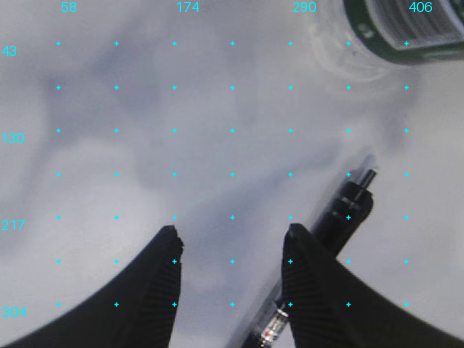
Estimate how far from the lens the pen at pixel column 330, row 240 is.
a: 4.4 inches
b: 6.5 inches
b: 6.5 inches
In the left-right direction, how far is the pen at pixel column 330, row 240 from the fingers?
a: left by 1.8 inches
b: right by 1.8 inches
b: right by 1.8 inches
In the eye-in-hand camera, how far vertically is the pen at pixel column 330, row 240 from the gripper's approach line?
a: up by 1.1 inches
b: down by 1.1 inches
b: down by 1.1 inches
